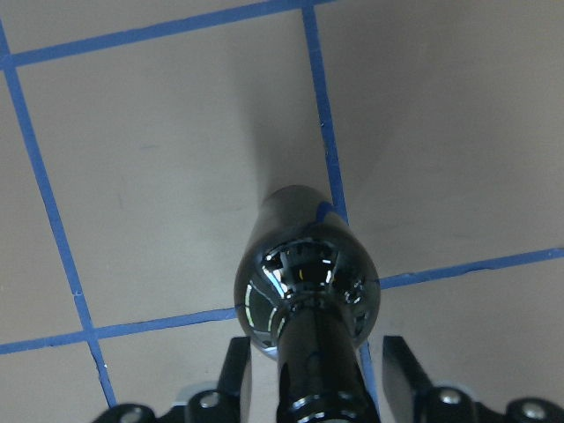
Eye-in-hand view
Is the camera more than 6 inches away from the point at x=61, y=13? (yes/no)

Yes.

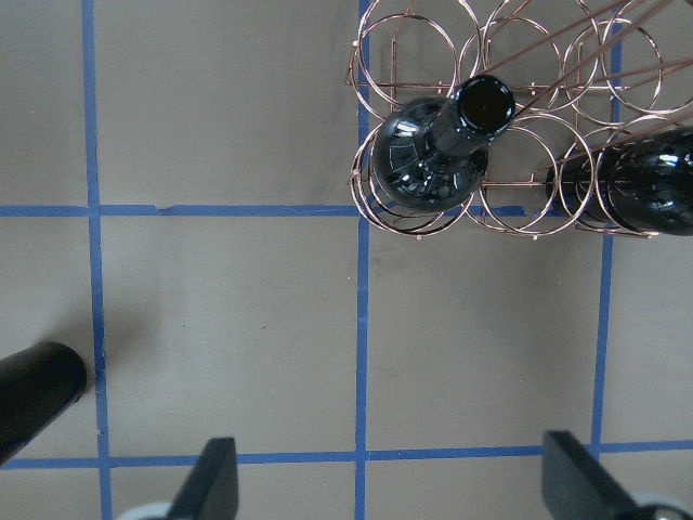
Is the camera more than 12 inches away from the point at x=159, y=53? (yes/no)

Yes.

